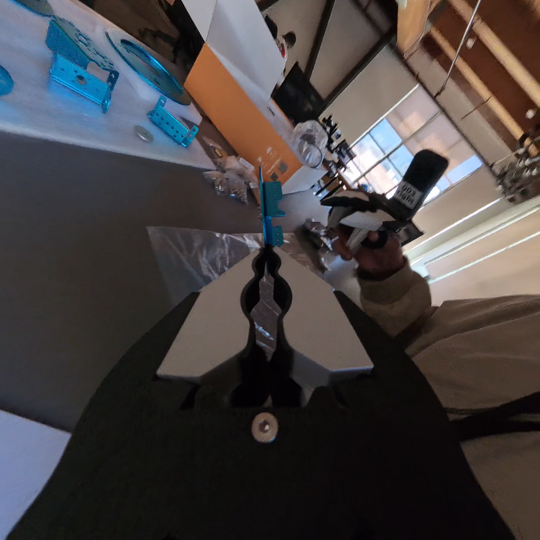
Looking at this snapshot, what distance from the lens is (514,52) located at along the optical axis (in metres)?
3.056

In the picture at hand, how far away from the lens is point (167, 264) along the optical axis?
0.186 metres

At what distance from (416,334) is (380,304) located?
0.079 m

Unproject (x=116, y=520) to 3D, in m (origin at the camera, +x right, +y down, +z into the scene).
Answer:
(-0.026, 0.042, 0.038)

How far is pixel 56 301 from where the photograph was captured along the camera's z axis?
0.132 m

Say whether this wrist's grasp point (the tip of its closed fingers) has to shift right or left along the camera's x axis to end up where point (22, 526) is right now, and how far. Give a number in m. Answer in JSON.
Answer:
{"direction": "left", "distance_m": 0.044}

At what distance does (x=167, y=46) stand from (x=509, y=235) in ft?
17.928

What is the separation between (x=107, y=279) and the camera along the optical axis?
6.22 inches

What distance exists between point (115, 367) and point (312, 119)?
2.436 meters

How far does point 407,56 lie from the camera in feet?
15.607

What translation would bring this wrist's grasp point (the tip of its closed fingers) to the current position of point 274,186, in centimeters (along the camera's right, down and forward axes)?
(0.3, -3.8, -1.1)

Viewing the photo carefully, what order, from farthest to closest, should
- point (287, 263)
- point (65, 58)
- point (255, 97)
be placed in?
1. point (255, 97)
2. point (65, 58)
3. point (287, 263)

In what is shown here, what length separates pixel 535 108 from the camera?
3612 millimetres

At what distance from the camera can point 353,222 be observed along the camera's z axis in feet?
0.958

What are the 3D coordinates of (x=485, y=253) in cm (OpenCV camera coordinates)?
(353.0, -27.4, 371.0)

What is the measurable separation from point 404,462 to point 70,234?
0.685 ft

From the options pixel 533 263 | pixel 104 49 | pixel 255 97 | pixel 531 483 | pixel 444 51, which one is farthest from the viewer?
pixel 444 51

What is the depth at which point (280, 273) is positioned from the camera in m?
0.107

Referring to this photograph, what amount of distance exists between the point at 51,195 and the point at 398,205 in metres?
0.421

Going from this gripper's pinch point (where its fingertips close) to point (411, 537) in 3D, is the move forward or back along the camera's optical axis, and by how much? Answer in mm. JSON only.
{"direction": "back", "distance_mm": 116}

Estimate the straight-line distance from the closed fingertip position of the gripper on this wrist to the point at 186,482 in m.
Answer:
0.124

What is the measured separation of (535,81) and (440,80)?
80.22 inches

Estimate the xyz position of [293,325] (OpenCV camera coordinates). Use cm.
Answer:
(0.8, 1.9, 8.0)

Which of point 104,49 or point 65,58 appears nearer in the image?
point 65,58

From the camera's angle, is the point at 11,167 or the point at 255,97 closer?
the point at 11,167

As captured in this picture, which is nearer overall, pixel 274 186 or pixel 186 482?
pixel 186 482

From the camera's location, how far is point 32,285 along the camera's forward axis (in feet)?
0.420
